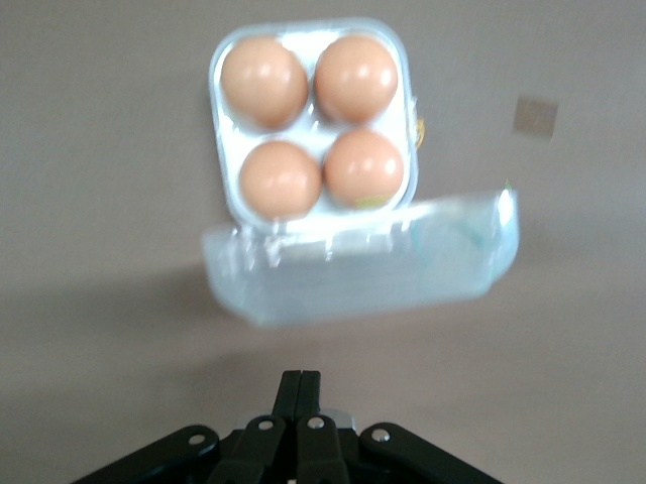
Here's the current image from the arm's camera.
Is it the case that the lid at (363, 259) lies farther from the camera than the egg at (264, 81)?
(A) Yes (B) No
(A) Yes
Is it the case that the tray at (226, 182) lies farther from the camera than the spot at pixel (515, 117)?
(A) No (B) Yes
(A) No
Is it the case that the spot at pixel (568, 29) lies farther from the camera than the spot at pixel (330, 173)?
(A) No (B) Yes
(B) Yes
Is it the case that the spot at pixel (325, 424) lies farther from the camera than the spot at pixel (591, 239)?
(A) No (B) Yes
(A) No
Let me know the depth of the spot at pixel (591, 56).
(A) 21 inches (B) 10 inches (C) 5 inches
(B) 10 inches
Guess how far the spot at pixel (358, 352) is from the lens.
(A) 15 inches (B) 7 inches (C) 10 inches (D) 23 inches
(C) 10 inches
